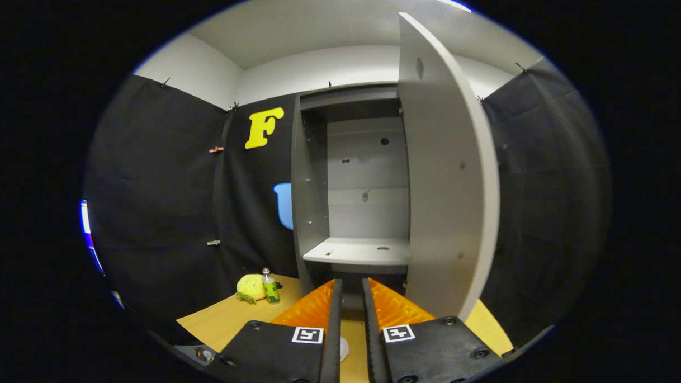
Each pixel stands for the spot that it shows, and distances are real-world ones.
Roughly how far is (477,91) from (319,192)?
1.290 m

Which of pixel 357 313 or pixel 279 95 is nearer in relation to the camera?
pixel 357 313

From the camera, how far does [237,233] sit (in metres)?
0.973

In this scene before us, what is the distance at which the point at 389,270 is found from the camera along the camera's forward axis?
692 millimetres

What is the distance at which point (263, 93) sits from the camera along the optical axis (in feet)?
3.436

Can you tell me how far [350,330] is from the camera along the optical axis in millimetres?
444

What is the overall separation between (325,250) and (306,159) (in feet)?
1.171

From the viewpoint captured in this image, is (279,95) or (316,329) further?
(279,95)

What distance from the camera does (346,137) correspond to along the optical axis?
795mm

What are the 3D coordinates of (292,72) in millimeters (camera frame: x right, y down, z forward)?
(-358, -991, 1027)

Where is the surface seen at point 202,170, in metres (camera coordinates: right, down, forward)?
(-0.828, -0.161, 0.861)

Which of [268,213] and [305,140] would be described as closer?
[305,140]

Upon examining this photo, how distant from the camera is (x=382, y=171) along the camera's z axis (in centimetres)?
76.1

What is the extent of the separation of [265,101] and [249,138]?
12.25 inches

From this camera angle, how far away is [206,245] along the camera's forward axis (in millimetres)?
809

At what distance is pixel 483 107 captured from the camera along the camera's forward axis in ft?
2.536

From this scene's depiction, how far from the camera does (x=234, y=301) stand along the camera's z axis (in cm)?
56.1

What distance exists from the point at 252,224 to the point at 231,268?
0.381m

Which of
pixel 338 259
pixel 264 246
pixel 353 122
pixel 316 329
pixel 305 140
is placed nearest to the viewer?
pixel 316 329

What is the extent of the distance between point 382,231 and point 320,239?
267 millimetres

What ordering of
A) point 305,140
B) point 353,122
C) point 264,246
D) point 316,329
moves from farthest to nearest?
point 264,246, point 353,122, point 305,140, point 316,329

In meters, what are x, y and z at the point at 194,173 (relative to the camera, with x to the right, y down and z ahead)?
(-0.846, -0.139, 0.810)

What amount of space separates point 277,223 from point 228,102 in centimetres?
112.8
